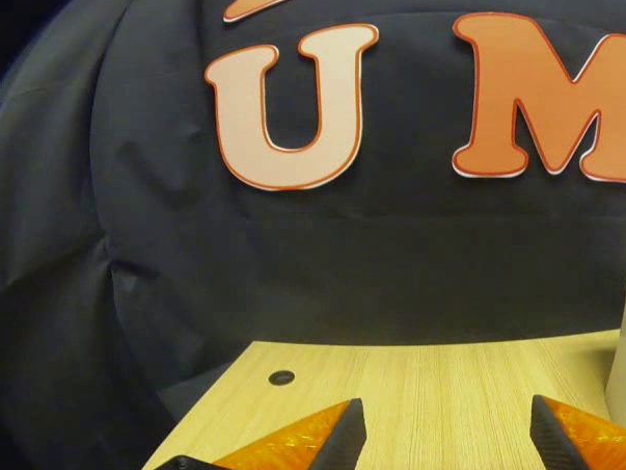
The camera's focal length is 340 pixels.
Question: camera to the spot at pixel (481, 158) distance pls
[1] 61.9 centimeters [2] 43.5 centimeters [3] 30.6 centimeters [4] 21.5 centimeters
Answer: 2

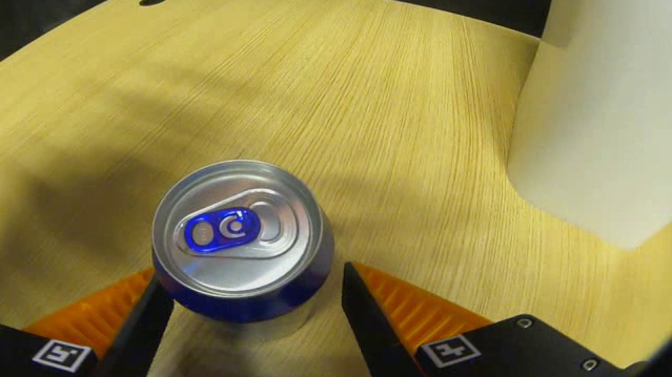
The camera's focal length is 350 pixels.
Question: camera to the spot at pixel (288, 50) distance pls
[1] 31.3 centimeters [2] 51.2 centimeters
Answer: 1

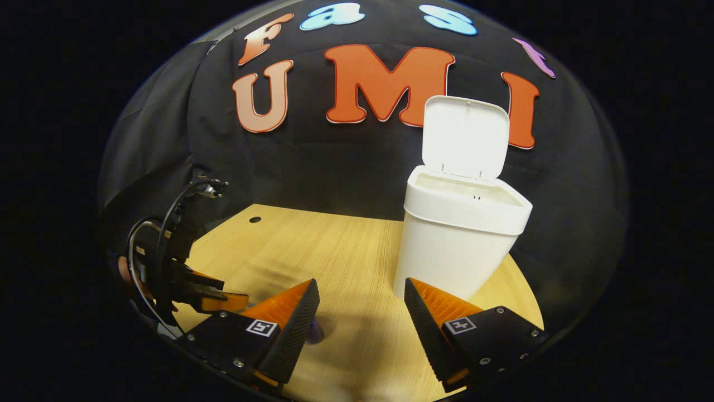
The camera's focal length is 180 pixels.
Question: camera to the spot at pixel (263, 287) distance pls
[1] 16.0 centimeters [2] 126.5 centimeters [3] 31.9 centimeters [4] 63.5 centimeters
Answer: 3

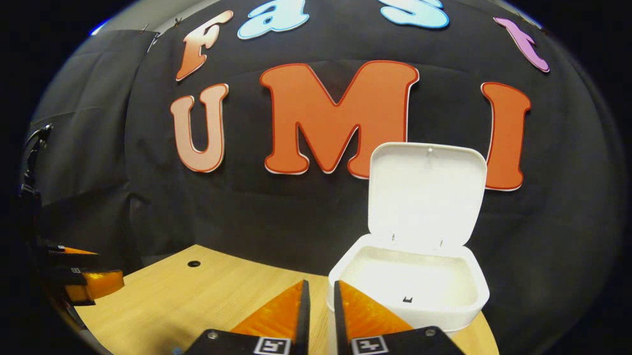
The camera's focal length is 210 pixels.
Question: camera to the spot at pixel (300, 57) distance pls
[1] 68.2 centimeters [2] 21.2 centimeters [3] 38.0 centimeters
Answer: 3

